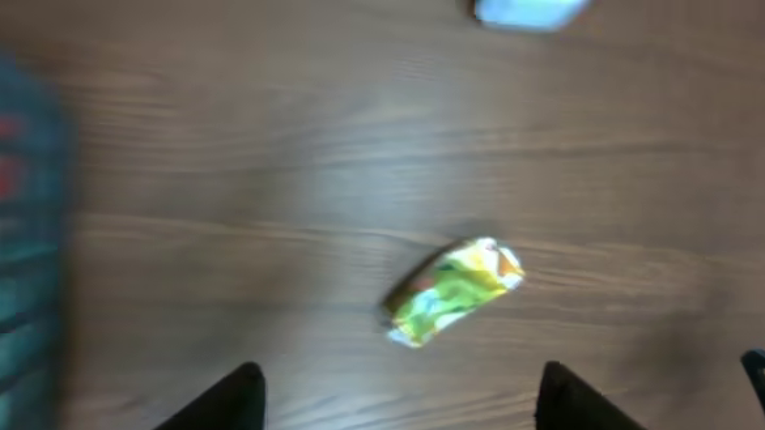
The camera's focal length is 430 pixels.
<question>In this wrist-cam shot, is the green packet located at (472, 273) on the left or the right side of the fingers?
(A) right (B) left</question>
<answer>A</answer>
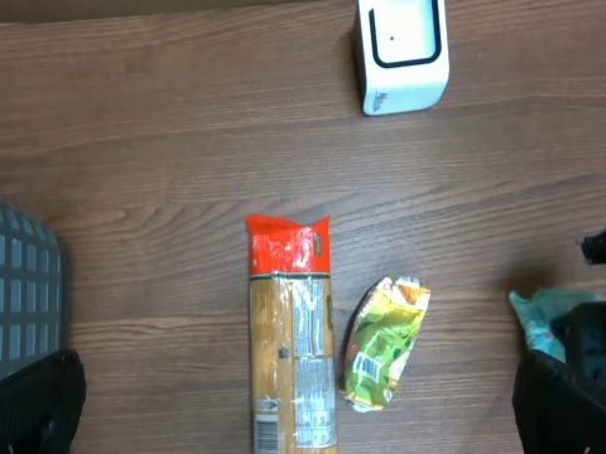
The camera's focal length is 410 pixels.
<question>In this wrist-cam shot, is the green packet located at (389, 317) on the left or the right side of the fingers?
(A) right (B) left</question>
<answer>A</answer>
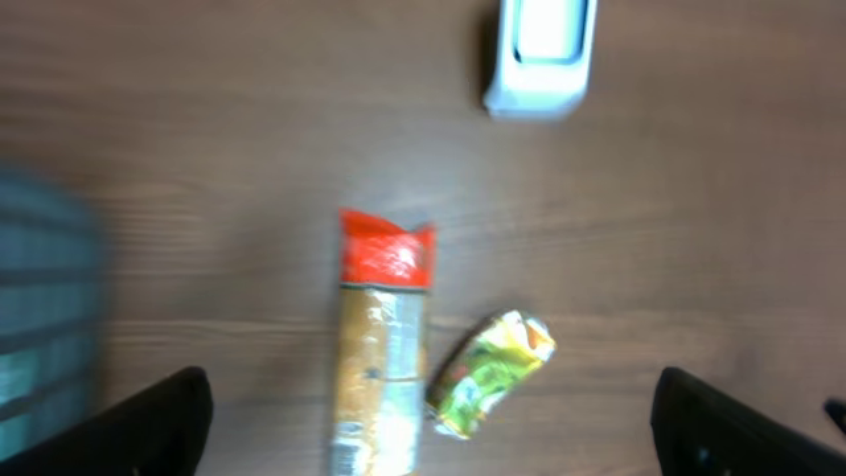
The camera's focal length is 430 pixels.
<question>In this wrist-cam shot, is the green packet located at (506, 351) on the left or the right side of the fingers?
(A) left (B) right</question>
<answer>B</answer>
